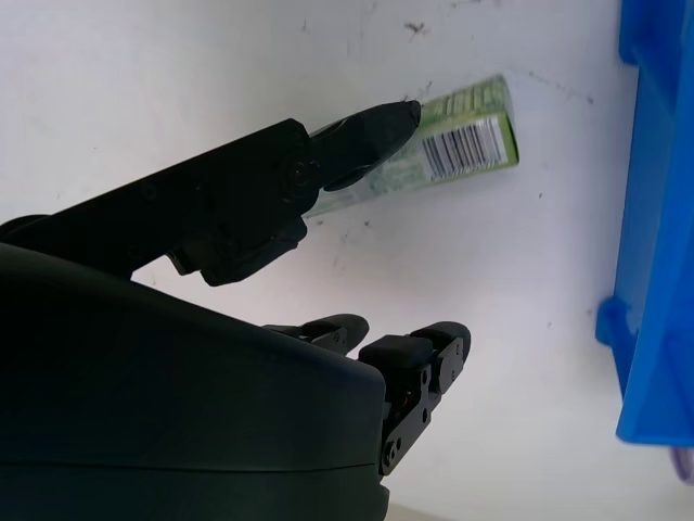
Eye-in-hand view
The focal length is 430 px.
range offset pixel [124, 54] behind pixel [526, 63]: 0.044 metres.
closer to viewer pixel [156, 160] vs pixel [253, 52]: Pixel [253, 52].
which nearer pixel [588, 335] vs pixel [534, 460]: Pixel [588, 335].
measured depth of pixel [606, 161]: 0.203 metres.
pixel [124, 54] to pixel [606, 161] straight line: 0.254 metres.
